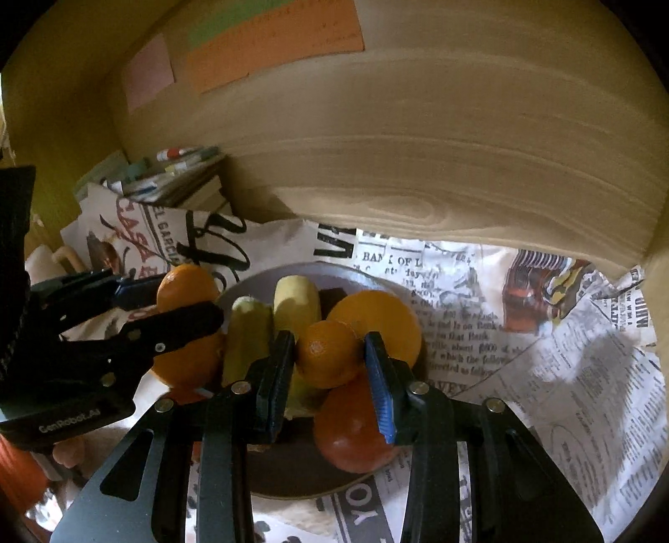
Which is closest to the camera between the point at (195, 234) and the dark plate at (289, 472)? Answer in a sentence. Comparing how far the point at (195, 234) and the dark plate at (289, 472) are from the camera, the nearer is the dark plate at (289, 472).
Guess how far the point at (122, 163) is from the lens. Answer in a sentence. The camera sees the point at (122, 163) at a depth of 34.0 centimeters.
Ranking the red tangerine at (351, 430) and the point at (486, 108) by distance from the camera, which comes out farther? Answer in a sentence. Of the red tangerine at (351, 430) and the point at (486, 108), the one farther from the camera is the point at (486, 108).
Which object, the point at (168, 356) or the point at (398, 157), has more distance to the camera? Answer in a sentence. From the camera's viewpoint, the farther of the point at (168, 356) and the point at (398, 157) is the point at (398, 157).
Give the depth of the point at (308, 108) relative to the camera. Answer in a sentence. The depth of the point at (308, 108) is 20.0 centimeters.
